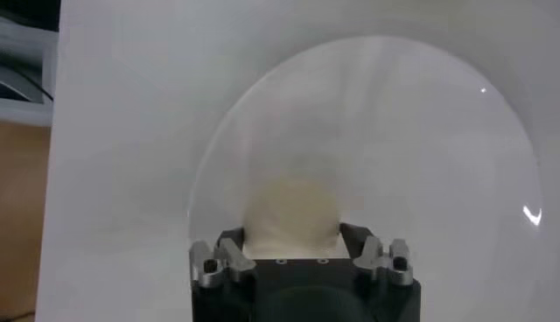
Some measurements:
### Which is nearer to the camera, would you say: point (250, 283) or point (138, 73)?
point (250, 283)

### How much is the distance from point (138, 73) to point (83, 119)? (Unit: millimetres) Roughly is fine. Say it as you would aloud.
fifty-five millimetres

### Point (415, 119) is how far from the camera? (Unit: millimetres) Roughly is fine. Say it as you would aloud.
two hundred fifty-two millimetres

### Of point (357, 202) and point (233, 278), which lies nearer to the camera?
point (233, 278)

